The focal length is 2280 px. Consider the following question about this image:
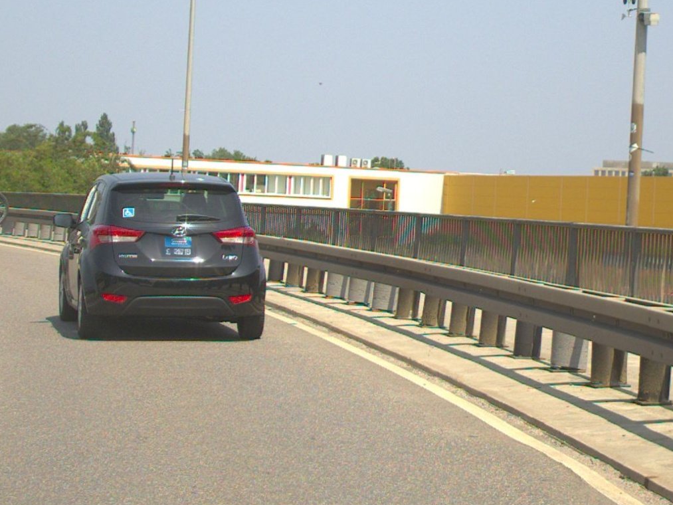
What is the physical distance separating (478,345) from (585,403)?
5195mm

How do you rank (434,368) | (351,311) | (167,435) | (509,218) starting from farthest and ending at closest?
(509,218) → (351,311) → (434,368) → (167,435)

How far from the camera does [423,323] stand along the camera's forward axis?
2288cm

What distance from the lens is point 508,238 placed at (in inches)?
1225

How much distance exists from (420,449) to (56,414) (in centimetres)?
297

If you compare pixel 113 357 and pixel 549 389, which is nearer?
pixel 549 389

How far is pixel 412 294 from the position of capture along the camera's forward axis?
24.9m

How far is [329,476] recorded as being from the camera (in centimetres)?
1154

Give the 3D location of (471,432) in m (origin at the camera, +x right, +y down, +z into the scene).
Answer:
(0.81, 1.07, 13.62)

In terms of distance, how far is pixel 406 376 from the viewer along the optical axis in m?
17.7

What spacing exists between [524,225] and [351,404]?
15.2 metres

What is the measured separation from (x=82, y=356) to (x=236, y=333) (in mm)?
3312

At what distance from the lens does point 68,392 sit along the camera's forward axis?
53.1ft

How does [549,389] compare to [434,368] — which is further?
[434,368]

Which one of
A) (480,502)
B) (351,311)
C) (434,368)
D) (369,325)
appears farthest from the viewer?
(351,311)

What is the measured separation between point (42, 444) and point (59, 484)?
185 centimetres

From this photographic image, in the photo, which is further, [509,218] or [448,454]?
[509,218]

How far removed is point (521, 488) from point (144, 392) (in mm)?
5471

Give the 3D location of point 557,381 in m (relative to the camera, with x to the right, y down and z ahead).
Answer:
(1.58, 0.91, 16.26)

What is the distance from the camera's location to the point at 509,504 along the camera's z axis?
1066cm

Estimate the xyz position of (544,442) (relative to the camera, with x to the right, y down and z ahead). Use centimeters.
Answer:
(119, 108, 1303)

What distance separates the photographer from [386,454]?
12.6 m

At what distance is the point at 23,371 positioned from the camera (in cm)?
1792
